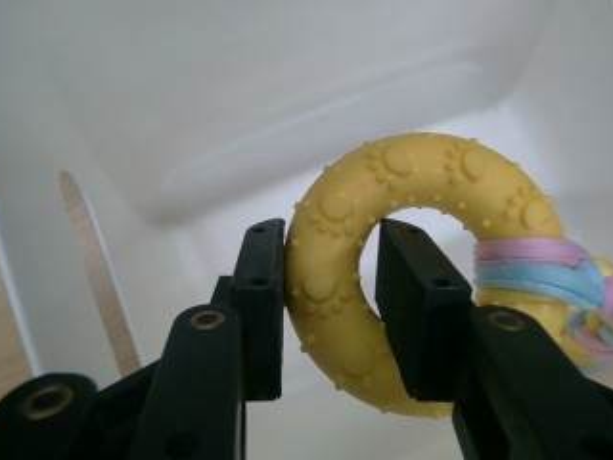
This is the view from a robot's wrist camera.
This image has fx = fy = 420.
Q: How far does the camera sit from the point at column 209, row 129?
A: Approx. 22.8 cm
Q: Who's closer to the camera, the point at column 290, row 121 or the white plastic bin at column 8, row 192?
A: The white plastic bin at column 8, row 192
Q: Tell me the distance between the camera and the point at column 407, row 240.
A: Approx. 9.0 cm
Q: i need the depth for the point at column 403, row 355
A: Approx. 8.1 cm
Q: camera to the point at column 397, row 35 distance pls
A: Approx. 23.0 cm
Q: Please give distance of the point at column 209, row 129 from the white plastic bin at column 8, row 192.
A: Approx. 13.8 cm
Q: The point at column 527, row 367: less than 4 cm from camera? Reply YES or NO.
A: NO
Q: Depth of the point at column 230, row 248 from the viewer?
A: Approx. 23.8 cm
